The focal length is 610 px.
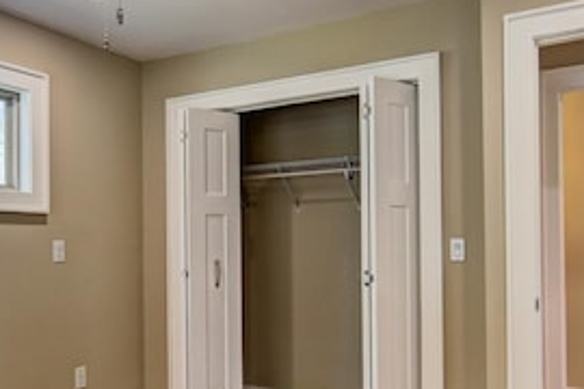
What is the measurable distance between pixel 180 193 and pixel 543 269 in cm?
215

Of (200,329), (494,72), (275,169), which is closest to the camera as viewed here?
(494,72)

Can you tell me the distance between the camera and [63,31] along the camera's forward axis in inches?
142

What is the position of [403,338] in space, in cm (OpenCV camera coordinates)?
(57, 77, 327)

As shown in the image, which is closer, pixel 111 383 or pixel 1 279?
pixel 1 279

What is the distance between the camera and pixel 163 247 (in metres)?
4.13

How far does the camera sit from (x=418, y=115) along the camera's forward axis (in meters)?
3.38

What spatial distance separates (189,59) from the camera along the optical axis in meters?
4.13

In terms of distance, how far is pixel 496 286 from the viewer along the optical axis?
113 inches

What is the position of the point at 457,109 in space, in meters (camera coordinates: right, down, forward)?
(0.82, -0.42, 3.30)

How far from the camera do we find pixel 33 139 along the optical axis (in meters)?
3.40

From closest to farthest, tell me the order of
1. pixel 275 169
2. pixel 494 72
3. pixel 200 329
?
pixel 494 72
pixel 200 329
pixel 275 169

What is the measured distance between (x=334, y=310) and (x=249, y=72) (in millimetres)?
1703

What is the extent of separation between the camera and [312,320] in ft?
14.2

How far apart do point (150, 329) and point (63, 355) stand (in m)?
0.73

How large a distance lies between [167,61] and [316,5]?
1.25m

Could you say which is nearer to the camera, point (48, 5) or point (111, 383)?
point (48, 5)

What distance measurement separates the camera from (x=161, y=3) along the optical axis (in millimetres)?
3278

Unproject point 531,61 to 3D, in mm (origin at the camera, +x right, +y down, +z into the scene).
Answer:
(1006, -559, 2837)

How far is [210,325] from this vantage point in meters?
3.77

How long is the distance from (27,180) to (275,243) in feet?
6.07

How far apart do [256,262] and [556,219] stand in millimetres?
2019
